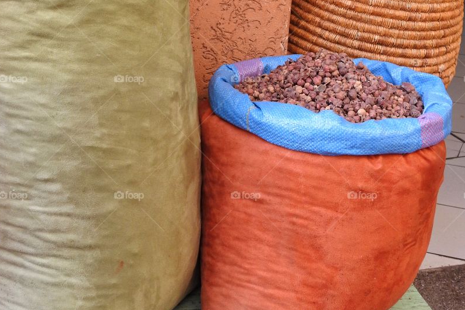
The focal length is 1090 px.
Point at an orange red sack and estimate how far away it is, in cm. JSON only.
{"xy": [305, 237], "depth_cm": 193.5}
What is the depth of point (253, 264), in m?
1.97
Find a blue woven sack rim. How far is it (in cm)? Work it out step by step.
Position in the image: (327, 122)
Opposite edges: (211, 104), (450, 124)
Apparent size = √((450 - 211)² + (124 - 104)²) = 240 px
Actual size ≈ 43.4 cm
Distance = focal length × actual size / apparent size = 1090 × 43.4 / 240 = 197.1 cm
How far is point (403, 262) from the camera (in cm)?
201.0
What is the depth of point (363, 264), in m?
1.95
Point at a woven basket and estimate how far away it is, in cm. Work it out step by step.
Position in the image: (377, 21)
Opposite edges: (293, 4), (460, 37)
Apparent size = √((460 - 293)² + (37 - 4)²) = 170 px
Actual size ≈ 37.7 cm
Distance = focal length × actual size / apparent size = 1090 × 37.7 / 170 = 241.7 cm
